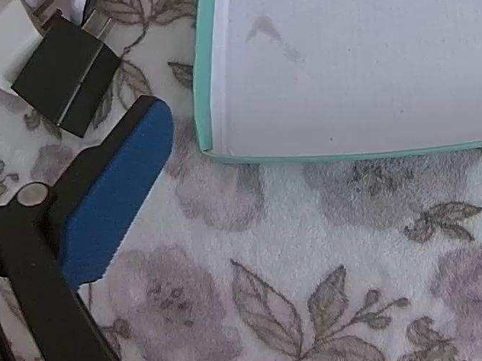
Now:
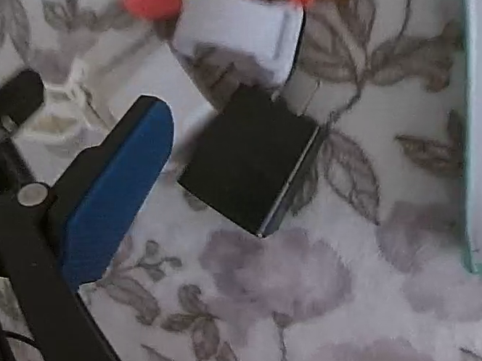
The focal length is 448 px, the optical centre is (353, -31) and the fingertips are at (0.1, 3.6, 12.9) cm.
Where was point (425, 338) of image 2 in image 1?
[197, 247]
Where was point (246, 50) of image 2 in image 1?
out of view
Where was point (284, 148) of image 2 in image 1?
[80, 60]
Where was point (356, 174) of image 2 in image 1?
[138, 92]
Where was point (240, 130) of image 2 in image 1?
[52, 47]
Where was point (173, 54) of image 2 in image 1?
[20, 4]
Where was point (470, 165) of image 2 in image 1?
[211, 78]
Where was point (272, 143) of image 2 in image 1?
[73, 56]
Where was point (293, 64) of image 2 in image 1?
out of view
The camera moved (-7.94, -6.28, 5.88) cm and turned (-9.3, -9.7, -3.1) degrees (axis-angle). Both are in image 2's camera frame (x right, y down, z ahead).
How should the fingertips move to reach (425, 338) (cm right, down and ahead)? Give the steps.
Match in image 1: (197, 247)
Lens distortion: too large to triangulate
Depth ≈ 14.3 cm
Right of the camera ≈ 3.1 cm
Down from the camera ≈ 16.1 cm
From the fingertips = (right, down, depth) − fingertips = (3.1, 16.1, 14.3) − (0.1, 3.6, 12.9) = (3.0, 12.5, 1.4) cm
If I closed now, would that point be between the fingertips? no
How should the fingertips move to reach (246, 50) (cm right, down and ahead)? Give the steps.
Match in image 1: out of view, so can't triangulate
Depth ≈ 15.0 cm
Right of the camera = (x − centre x) × depth ÷ focal length = (246 − 353) × 15.0 ÷ 448 = -3.6 cm
Down from the camera = (y − centre y) × depth ÷ focal length = (50 − (-31)) × 15.0 ÷ 448 = 2.7 cm
From the fingertips = (right, down, depth) − fingertips = (-3.6, 2.7, 15.0) − (0.1, 3.6, 12.9) = (-3.7, -0.9, 2.1) cm
If I closed now, would that point be between the fingertips? no
